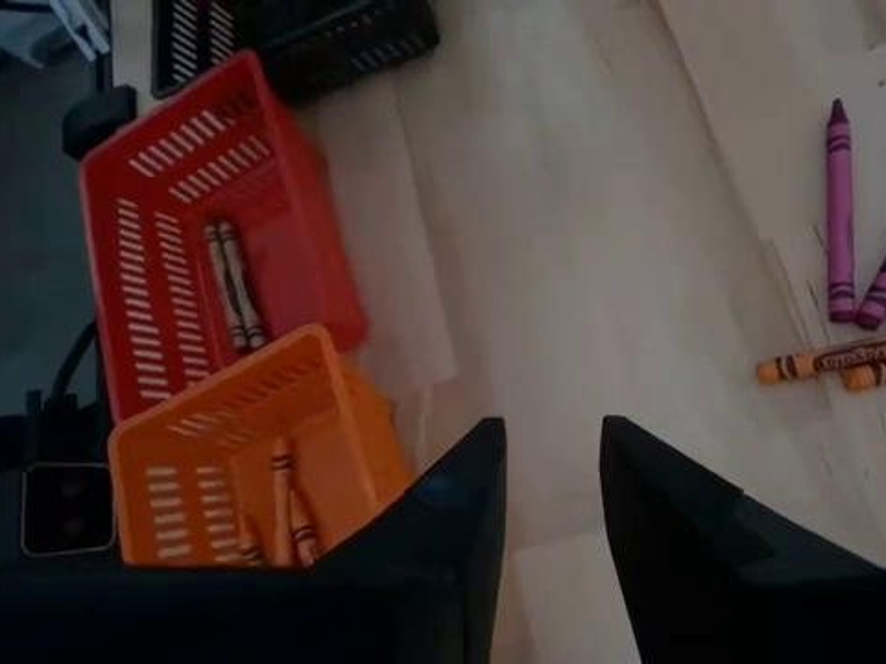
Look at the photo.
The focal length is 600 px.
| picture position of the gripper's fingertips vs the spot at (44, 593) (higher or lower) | Higher |
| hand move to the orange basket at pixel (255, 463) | 12.6 cm left, 10.3 cm down, 15.2 cm forward |
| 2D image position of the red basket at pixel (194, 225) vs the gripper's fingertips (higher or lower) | Higher |
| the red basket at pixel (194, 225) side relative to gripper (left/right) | Left |
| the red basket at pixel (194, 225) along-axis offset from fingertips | 24.1 cm |
